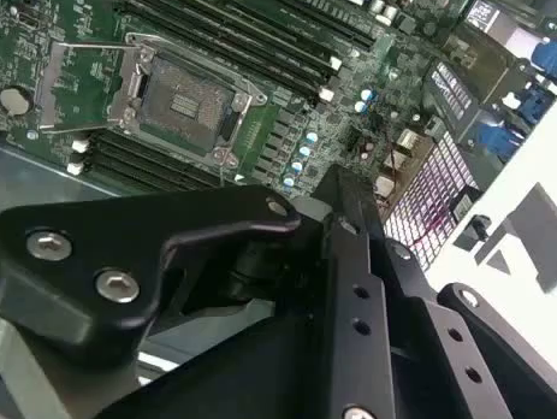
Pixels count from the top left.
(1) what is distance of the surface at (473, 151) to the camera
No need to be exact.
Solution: 25 centimeters
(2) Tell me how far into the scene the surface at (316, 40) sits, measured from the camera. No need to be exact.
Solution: 32 centimeters
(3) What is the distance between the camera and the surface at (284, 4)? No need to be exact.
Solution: 31 centimeters
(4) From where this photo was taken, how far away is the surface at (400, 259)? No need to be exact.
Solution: 12 centimeters
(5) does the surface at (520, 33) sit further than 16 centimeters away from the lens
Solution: yes
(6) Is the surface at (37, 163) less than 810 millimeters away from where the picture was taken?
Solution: yes
